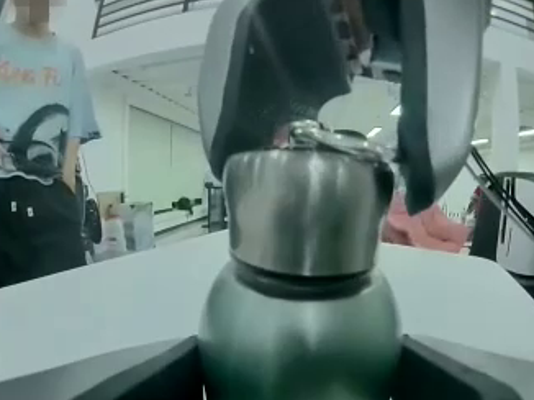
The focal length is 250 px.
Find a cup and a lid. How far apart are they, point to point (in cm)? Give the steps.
Cup: at (298, 313), depth ~ 7.1 cm
Lid: at (305, 215), depth ~ 6.8 cm
Offset in the image plane ~ 2.9 cm
Depth offset = 7.1 - 6.8 = 0.3 cm
Total distance = sqrt(offset in the image plane**2 + depth offset**2) = sqrt(2.9**2 + 0.3**2) = 2.9 cm
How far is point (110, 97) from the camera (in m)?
2.951
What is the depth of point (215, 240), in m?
0.496
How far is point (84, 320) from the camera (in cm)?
17.1
